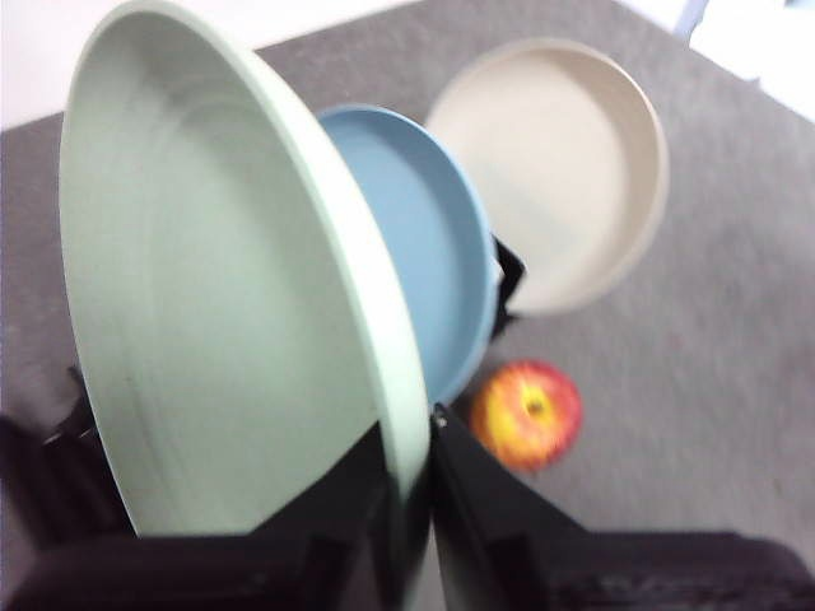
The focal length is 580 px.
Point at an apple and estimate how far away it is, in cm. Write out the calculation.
Location: (527, 410)
Edges: (491, 377), (565, 450)
Size in the image = √((565 − 491)² + (450 − 377)²) = 104 px
Actual size ≈ 6.6 cm
Depth = focal length × actual size / size in the image = 580 × 6.6 / 104 = 36.8 cm
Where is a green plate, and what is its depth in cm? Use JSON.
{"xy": [245, 334], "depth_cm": 18.7}
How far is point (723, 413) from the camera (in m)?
0.463
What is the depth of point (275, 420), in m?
0.186
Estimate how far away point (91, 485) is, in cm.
35.0
